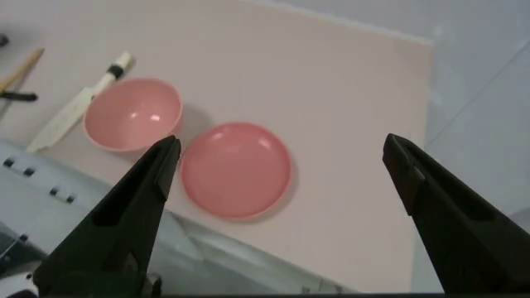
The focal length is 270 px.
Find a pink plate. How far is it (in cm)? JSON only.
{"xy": [236, 169], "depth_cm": 43.7}
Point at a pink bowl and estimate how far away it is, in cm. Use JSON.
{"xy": [133, 113], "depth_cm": 47.3}
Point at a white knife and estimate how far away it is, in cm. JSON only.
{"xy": [79, 104], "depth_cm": 50.2}
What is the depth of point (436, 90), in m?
0.73
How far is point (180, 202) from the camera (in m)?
0.41
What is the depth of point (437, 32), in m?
0.62
